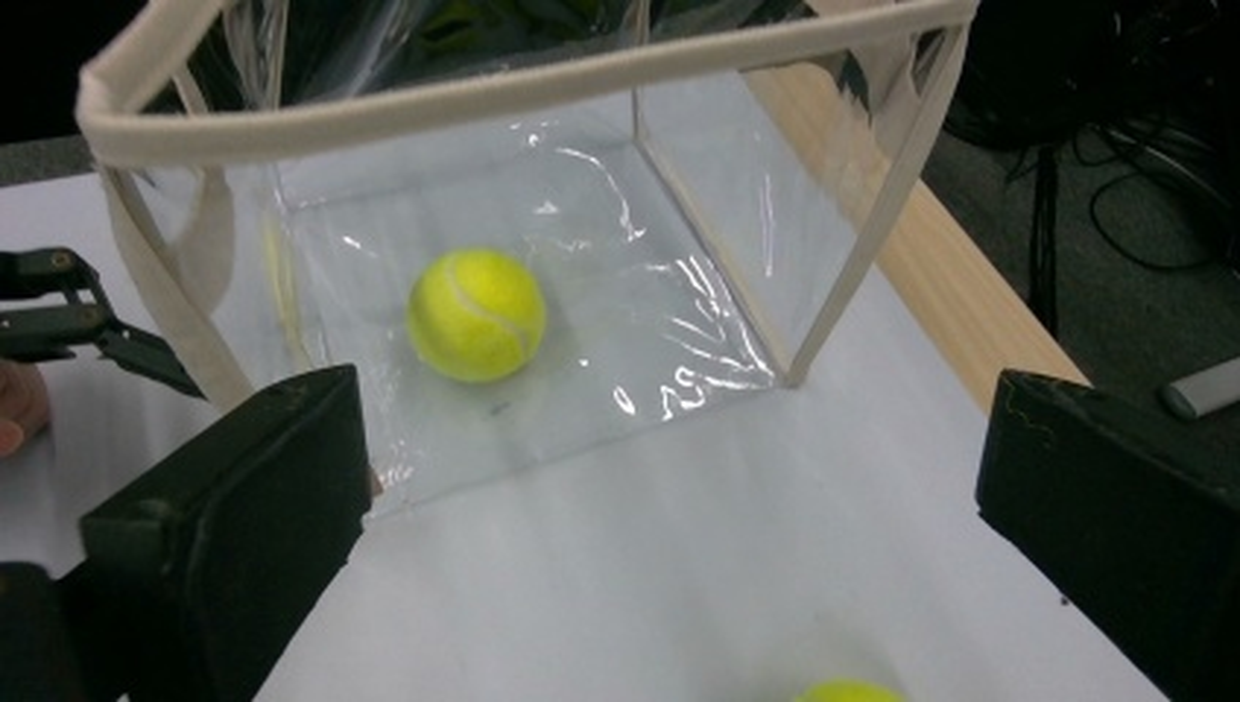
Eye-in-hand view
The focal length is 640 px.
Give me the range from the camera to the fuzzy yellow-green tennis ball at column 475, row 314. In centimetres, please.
The z-distance from the camera to the fuzzy yellow-green tennis ball at column 475, row 314 is 28.4 cm.
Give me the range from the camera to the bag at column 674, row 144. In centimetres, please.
The z-distance from the camera to the bag at column 674, row 144 is 43.4 cm.
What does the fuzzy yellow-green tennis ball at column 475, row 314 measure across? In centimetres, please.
The span of the fuzzy yellow-green tennis ball at column 475, row 314 from edge to edge is 6.3 cm.
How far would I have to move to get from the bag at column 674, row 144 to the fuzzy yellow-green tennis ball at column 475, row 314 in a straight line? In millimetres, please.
The straight-line distance between the bag at column 674, row 144 and the fuzzy yellow-green tennis ball at column 475, row 314 is 220 mm.
